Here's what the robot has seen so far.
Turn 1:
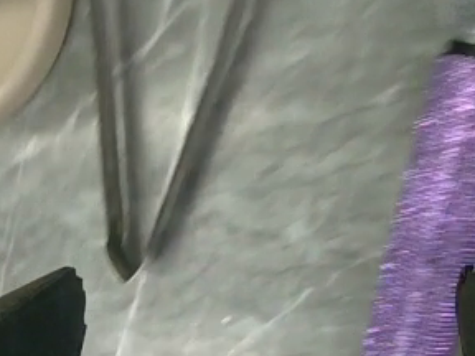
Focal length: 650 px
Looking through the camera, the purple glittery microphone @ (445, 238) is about 264 mm away.
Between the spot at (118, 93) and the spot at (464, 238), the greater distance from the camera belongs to the spot at (118, 93).
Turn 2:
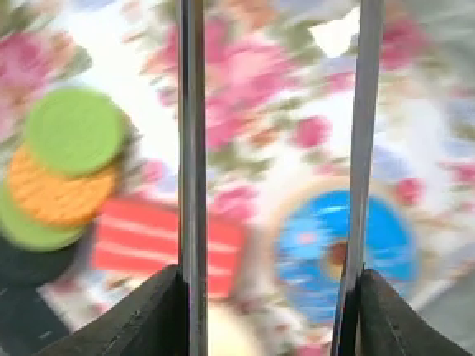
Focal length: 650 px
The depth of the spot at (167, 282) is 133 mm.
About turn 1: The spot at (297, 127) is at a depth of 312 mm.
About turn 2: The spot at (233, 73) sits 312 mm from the camera.
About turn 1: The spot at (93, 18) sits 335 mm from the camera.
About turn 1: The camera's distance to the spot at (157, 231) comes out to 332 mm.
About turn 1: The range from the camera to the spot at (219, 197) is 323 mm.
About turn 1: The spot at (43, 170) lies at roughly 346 mm from the camera.
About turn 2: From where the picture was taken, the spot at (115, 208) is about 301 mm away.
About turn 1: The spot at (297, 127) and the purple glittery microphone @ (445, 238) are 90 mm apart.
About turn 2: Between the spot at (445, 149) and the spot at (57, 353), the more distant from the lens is the spot at (445, 149).
